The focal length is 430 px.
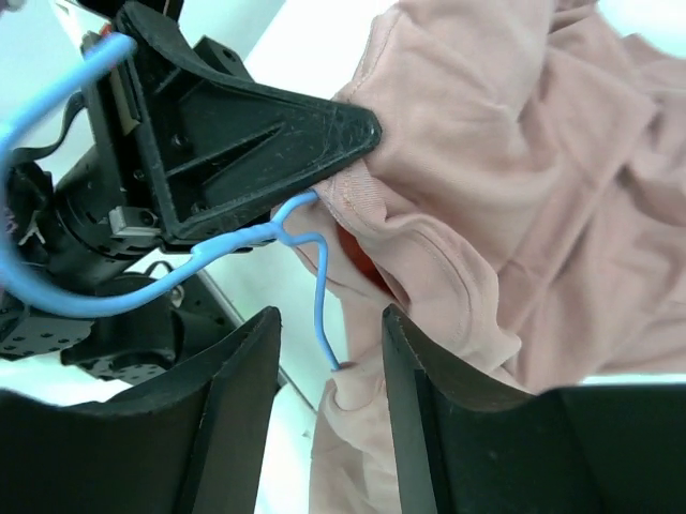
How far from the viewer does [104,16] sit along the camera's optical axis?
187 mm

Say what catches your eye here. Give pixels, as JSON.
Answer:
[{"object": "hanger", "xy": [234, 242]}]

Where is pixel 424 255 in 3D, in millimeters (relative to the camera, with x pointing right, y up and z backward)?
(30, 2, -158)

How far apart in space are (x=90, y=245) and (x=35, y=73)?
41.0 cm

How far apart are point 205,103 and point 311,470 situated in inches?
11.98

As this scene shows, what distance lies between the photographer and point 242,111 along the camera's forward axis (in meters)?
0.161

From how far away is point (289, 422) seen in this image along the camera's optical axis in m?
0.390

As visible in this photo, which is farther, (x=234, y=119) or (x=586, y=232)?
(x=586, y=232)

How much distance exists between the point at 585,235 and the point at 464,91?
0.594ft

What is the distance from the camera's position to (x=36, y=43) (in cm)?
46.4

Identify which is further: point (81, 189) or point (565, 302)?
point (565, 302)

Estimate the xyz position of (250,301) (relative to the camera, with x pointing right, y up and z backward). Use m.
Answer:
(-0.101, -0.044, -0.452)

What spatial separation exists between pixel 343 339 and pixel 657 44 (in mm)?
338

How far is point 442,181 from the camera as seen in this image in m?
0.159

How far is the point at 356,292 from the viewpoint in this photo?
0.601ft

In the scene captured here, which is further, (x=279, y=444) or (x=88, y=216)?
(x=279, y=444)

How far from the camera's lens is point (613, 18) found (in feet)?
1.092

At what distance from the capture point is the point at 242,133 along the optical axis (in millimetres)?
161
